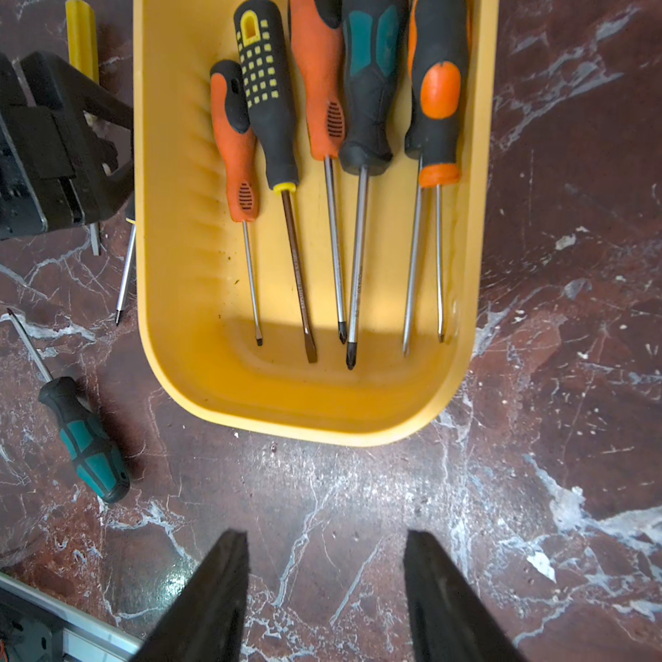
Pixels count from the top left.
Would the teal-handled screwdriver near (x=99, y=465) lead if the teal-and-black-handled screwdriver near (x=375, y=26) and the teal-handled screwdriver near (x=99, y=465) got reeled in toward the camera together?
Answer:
no
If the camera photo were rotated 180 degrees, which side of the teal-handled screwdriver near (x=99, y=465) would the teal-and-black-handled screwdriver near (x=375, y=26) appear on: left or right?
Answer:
left
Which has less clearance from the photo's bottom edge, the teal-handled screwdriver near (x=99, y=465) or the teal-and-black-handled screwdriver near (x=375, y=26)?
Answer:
the teal-handled screwdriver
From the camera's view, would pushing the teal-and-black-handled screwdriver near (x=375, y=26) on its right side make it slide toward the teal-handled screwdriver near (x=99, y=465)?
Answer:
yes
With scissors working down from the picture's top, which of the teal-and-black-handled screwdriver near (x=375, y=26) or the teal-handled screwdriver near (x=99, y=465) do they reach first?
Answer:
the teal-and-black-handled screwdriver
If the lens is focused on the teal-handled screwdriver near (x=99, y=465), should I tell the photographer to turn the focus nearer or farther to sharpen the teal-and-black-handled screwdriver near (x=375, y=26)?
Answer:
nearer
